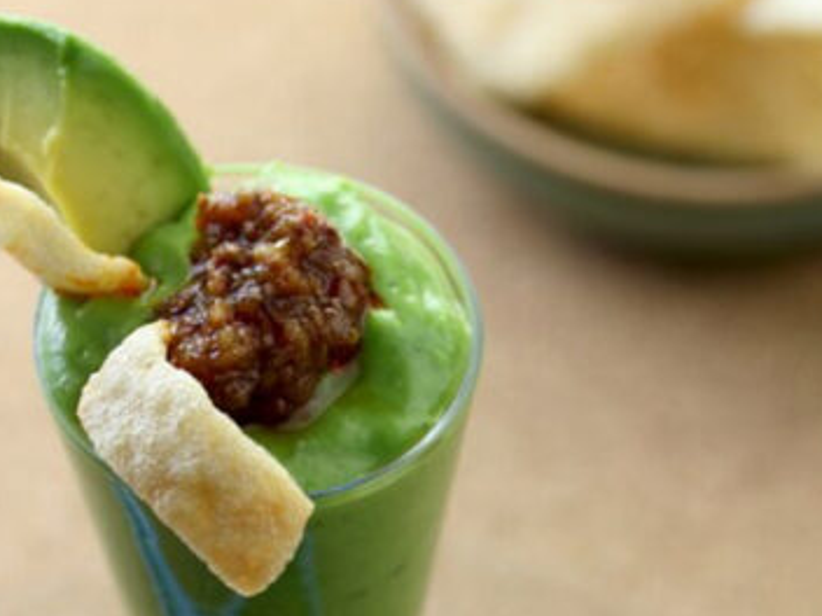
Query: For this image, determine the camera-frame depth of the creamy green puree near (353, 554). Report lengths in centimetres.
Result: 34.8
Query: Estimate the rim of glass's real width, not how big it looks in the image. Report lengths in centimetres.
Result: 5.6
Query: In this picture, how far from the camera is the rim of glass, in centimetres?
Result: 35.5
